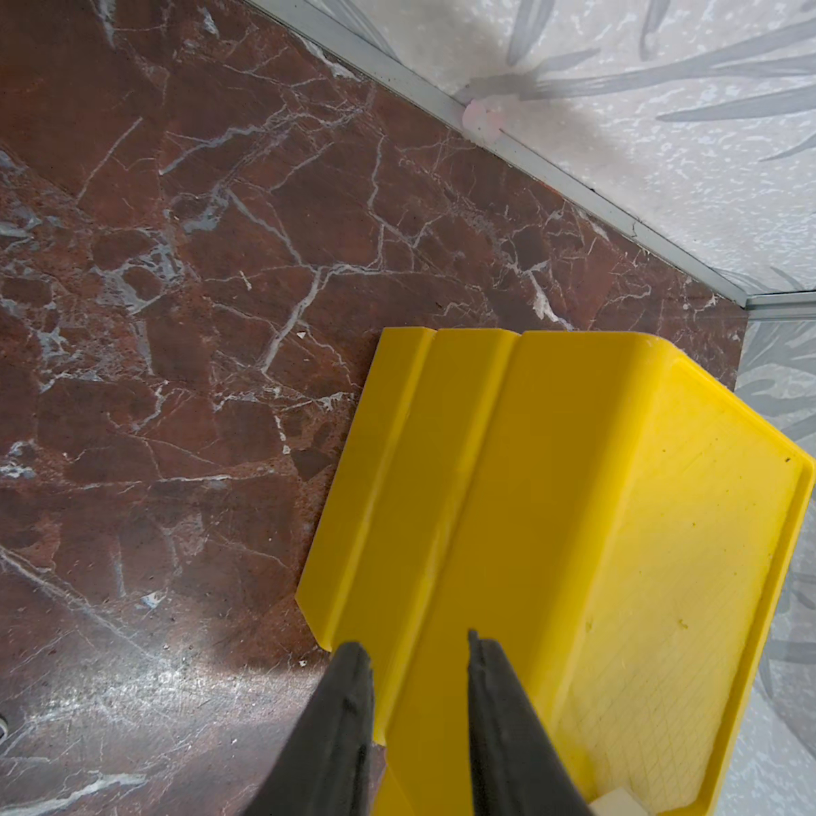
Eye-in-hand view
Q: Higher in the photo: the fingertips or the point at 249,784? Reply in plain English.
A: In the photo, the fingertips appear higher than the point at 249,784.
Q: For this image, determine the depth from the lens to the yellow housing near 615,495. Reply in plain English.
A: 0.168 meters.
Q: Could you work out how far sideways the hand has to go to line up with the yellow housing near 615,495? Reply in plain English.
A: It's 0.072 meters to the right.
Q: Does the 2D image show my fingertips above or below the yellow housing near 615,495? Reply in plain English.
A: The fingertips appear below the yellow housing near 615,495 in the 2D image.
